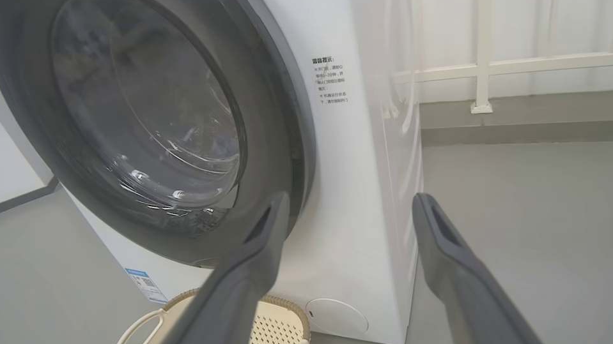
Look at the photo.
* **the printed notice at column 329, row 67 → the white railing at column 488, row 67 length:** 1.057 m
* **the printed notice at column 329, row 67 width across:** 0.032 m
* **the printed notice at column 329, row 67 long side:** 0.048 m
